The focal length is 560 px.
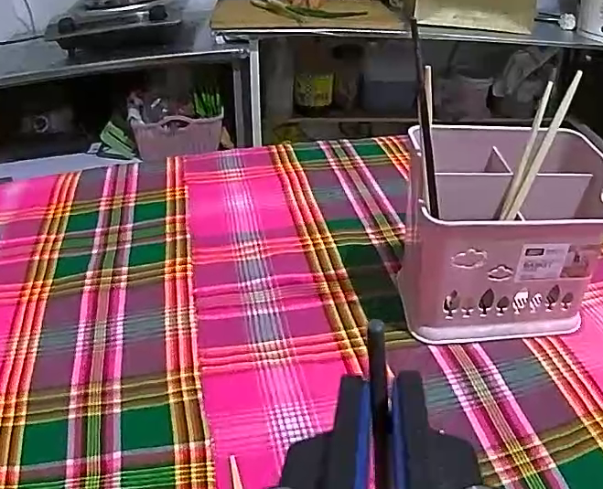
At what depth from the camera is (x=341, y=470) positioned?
8.6 cm

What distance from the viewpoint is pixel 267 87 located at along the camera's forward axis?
61.45 inches

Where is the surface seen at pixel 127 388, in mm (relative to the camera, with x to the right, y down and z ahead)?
(-129, 103, 388)

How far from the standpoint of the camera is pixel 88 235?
55.4 cm

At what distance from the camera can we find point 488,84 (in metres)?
1.612

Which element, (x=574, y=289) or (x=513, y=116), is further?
(x=513, y=116)

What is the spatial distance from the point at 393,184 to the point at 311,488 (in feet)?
1.867

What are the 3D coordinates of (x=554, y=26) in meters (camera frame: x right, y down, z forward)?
(0.684, -0.611, 1.356)

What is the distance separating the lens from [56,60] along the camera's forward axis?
3.867ft

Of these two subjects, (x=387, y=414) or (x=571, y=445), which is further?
(x=571, y=445)

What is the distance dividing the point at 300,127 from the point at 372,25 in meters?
0.536

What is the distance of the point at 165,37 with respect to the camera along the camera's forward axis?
1207 mm

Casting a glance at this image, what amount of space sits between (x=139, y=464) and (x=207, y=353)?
108 mm

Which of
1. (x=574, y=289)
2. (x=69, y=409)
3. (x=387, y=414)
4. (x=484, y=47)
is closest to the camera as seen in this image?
(x=387, y=414)

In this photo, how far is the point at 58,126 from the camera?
133.3 cm

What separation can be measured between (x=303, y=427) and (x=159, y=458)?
0.319 ft

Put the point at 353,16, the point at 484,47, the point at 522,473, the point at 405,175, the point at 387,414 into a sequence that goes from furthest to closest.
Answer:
the point at 484,47, the point at 353,16, the point at 405,175, the point at 522,473, the point at 387,414

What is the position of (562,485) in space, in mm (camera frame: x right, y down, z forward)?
(161, 155, 305)

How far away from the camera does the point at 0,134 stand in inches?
52.27

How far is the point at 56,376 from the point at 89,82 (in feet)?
3.809

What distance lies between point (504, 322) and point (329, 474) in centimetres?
36.8

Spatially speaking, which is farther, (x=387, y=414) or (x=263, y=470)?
(x=263, y=470)

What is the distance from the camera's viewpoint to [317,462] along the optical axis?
90mm
